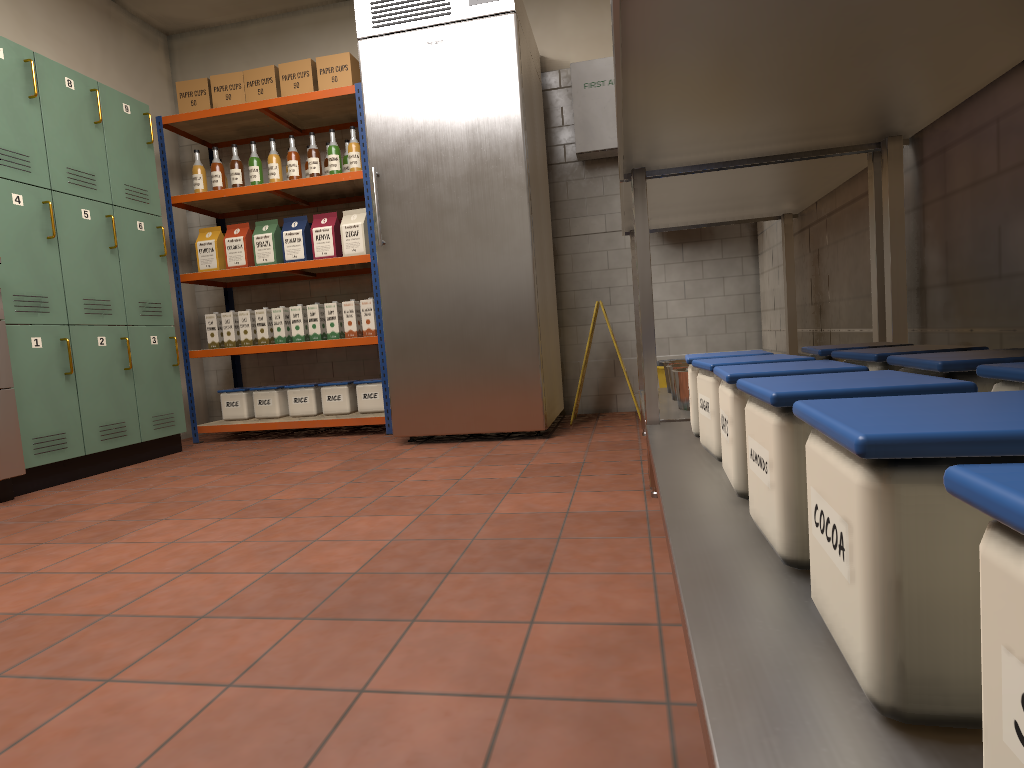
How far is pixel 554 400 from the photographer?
304.2 cm

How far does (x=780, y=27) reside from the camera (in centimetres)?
86.4

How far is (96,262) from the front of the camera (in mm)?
2653

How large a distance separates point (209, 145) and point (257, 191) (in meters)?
0.822

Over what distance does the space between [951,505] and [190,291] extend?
4175mm

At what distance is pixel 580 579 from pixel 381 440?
2.041m

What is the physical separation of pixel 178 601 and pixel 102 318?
2.031 m

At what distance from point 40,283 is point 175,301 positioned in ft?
4.197

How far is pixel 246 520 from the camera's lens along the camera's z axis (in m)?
1.708

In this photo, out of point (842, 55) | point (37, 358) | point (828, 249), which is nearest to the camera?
point (842, 55)

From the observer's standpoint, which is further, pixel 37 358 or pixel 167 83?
pixel 167 83

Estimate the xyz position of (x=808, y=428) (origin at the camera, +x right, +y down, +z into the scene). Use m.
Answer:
(0.286, 0.043, 0.582)

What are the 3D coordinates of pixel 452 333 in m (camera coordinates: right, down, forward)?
(-0.267, -0.227, 2.710)

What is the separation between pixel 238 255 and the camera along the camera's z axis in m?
3.349

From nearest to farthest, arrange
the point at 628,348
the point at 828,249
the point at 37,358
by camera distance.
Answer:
1. the point at 828,249
2. the point at 37,358
3. the point at 628,348

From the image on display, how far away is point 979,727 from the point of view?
355 mm

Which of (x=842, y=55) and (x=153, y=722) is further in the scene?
(x=842, y=55)

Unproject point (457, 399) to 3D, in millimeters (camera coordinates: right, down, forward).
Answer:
(-247, 70, 2732)

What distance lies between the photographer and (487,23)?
256.3cm

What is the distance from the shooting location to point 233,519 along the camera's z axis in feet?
5.674

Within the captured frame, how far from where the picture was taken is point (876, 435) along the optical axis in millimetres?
348

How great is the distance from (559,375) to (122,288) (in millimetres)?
2166

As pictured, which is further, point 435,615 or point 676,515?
point 435,615
